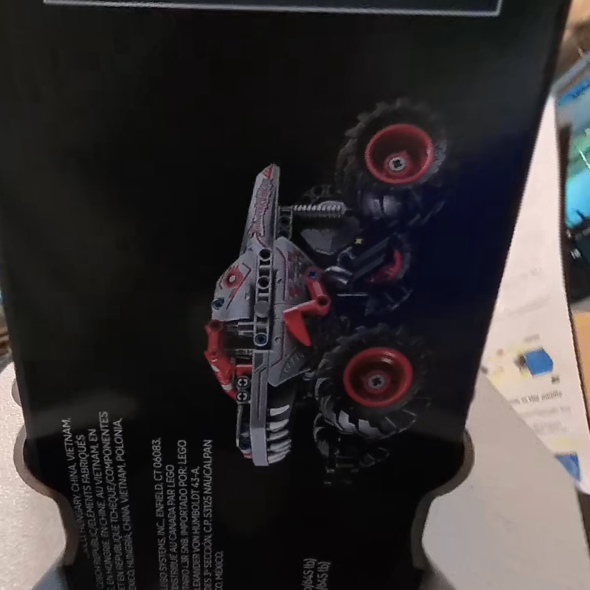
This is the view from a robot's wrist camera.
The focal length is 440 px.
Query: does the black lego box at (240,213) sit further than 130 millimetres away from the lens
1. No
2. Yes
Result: 1
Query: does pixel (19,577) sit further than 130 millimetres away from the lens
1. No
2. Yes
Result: 1
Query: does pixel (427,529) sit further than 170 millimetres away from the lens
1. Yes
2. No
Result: 2
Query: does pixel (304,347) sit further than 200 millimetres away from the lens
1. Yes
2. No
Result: 2
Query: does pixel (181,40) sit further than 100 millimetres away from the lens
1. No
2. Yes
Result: 1
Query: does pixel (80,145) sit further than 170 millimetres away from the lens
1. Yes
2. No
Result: 2
